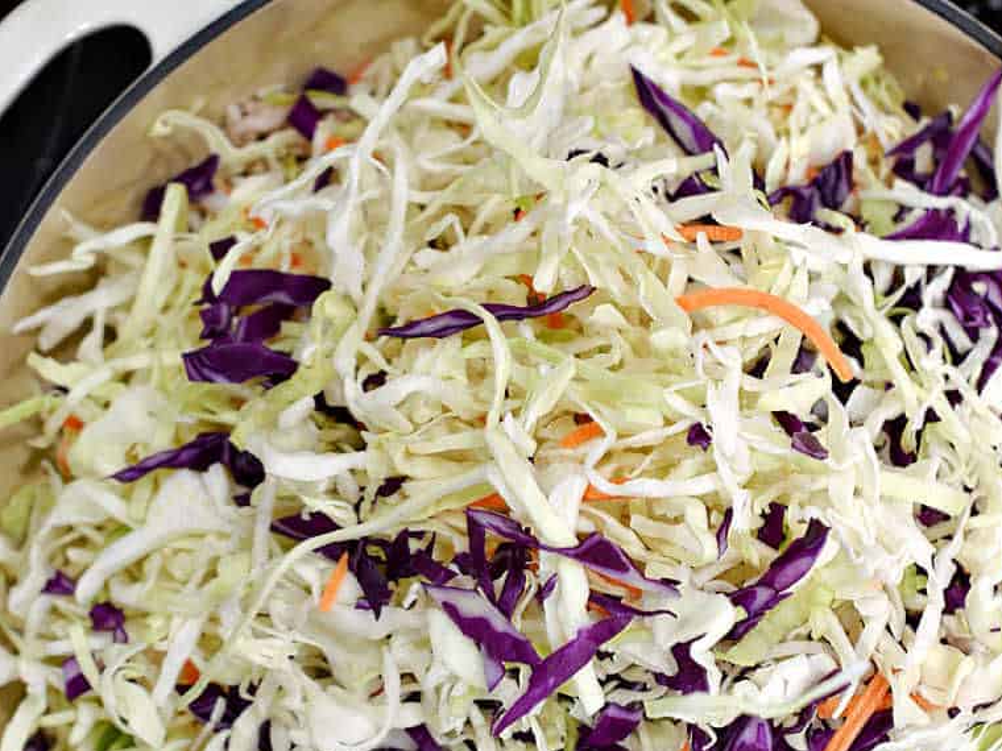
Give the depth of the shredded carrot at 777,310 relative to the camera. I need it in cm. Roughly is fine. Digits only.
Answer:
48
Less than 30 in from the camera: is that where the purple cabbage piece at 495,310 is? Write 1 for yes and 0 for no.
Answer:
1
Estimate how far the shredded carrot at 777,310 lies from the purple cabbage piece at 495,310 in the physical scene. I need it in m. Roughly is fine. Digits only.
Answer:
0.06
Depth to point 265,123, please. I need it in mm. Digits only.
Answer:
556
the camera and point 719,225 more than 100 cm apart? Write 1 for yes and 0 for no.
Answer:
0
